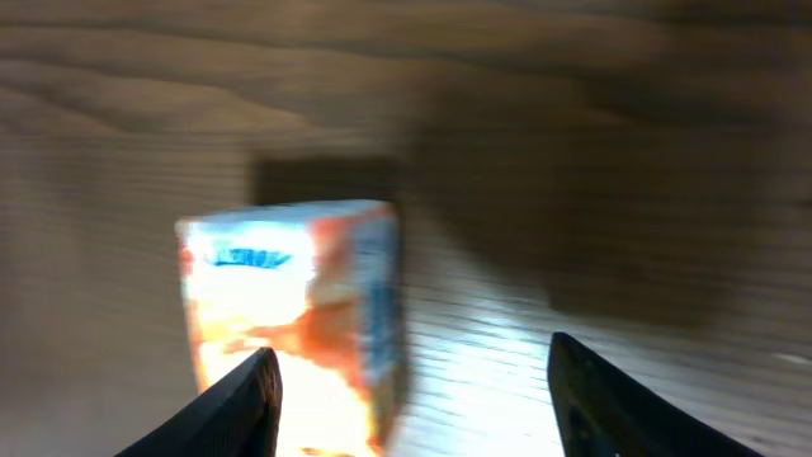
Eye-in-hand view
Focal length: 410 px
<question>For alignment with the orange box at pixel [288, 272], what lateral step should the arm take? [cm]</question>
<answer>2.7cm to the left</answer>
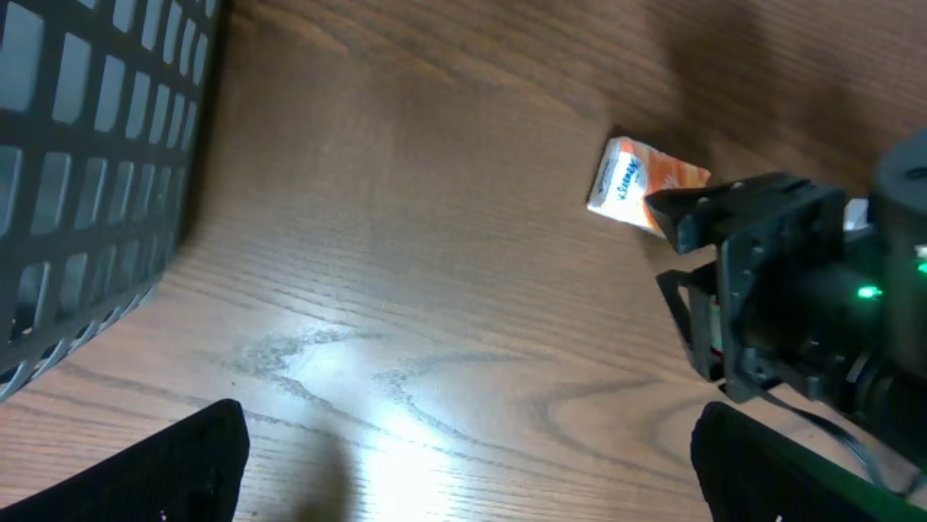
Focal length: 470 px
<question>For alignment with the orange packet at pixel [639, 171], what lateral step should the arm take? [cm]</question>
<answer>11.5cm to the right</answer>
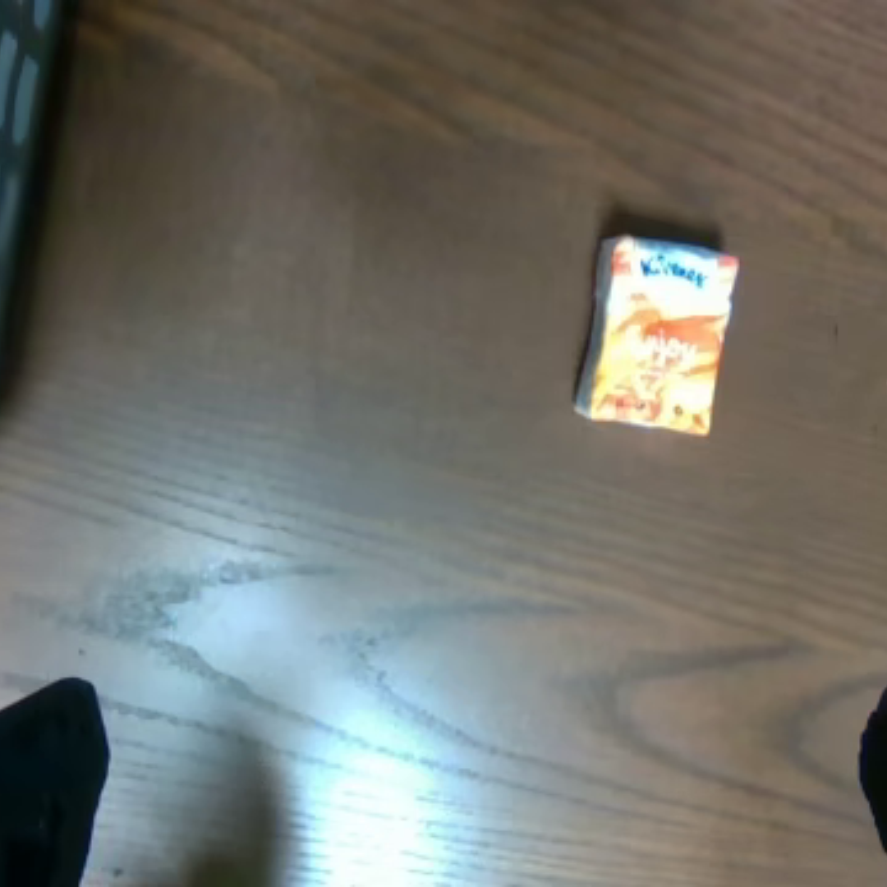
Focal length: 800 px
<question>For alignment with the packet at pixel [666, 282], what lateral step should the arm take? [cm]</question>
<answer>7.3cm to the right</answer>
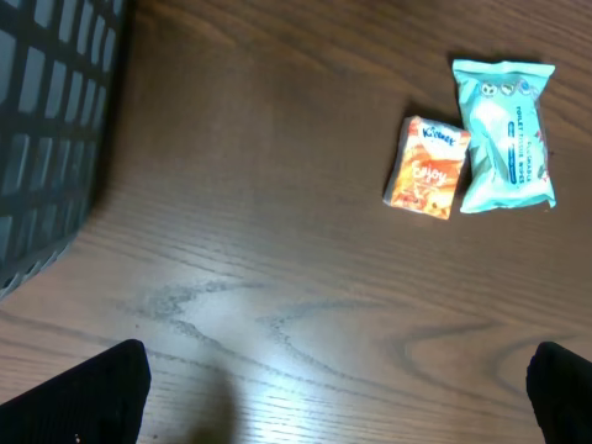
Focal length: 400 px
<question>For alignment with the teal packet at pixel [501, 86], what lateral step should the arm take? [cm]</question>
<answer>12.9cm to the right</answer>
